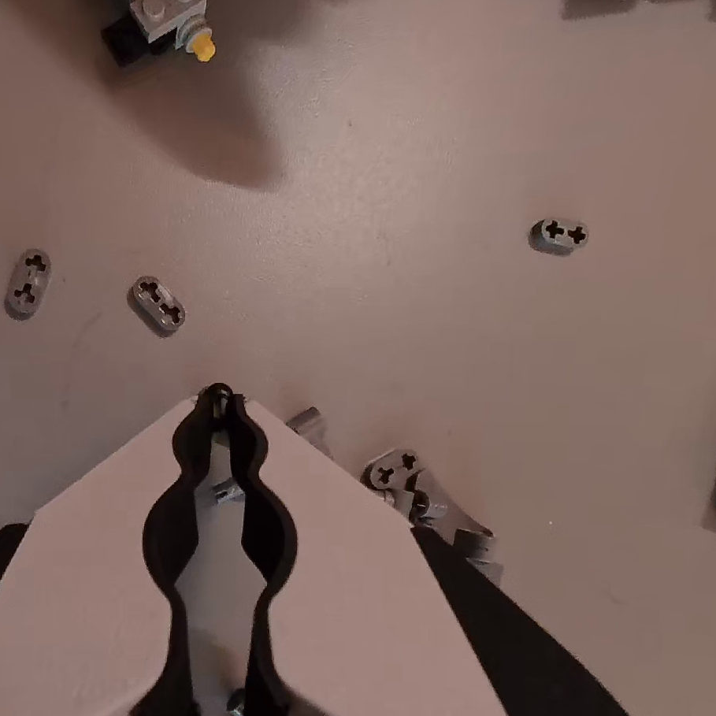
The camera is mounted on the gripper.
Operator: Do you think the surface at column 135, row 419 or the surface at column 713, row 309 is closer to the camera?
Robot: surface at column 135, row 419
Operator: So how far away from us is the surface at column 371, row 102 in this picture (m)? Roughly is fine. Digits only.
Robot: 0.19
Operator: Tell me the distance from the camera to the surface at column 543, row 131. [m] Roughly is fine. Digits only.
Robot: 0.21
